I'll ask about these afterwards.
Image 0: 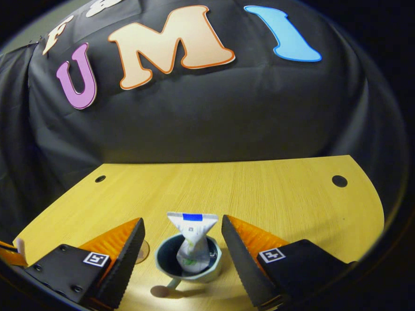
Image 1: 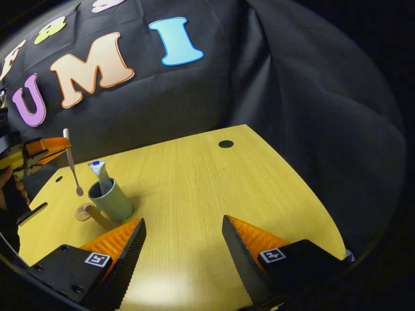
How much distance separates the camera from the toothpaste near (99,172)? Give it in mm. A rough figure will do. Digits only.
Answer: 263
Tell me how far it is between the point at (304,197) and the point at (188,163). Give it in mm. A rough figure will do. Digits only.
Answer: 364
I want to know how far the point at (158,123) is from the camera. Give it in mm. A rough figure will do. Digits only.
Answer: 612
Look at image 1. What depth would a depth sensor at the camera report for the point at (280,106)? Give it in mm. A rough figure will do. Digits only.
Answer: 702
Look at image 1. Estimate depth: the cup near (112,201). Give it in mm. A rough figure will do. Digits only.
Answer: 259
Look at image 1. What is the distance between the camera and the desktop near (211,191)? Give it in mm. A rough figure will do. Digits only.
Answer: 361
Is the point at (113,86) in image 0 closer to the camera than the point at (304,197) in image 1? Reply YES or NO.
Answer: NO
